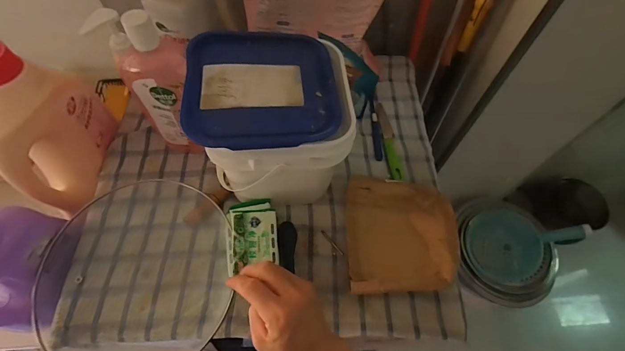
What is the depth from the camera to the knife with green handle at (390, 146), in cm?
63.4
